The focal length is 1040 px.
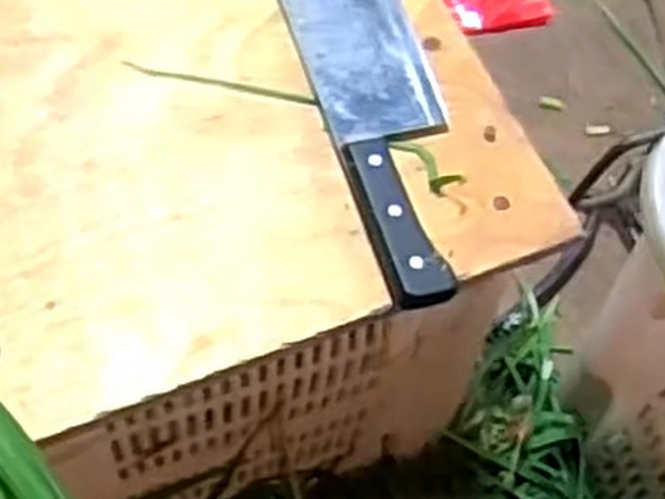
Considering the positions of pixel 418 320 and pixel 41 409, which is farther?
pixel 418 320

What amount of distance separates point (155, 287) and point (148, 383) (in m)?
0.050

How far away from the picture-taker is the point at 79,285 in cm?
52.6

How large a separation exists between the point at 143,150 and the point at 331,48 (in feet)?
0.410

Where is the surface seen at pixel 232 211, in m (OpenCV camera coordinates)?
(-0.052, -0.020, 0.542)

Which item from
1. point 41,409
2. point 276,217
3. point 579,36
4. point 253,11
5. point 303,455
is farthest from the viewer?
point 579,36

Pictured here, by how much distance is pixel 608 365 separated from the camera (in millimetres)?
793

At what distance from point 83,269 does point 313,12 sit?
0.671 ft

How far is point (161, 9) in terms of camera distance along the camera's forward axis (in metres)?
0.604

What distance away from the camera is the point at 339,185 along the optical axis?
559 mm

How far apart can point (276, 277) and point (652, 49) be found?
73.9cm

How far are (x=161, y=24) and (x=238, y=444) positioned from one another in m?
0.263

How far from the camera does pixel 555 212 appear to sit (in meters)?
0.563

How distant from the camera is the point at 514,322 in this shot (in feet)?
3.117

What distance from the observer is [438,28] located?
613mm

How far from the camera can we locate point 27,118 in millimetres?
567

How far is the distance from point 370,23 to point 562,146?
1.651 ft

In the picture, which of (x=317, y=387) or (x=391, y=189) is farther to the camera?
(x=317, y=387)

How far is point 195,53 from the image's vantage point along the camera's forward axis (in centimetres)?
59.0

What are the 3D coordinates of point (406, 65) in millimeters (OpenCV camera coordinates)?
(43, -106, 597)

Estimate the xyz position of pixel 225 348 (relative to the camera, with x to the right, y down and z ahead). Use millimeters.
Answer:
(-52, 48, 510)

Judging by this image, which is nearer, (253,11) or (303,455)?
(253,11)

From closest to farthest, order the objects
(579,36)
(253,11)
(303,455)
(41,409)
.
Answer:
1. (41,409)
2. (253,11)
3. (303,455)
4. (579,36)
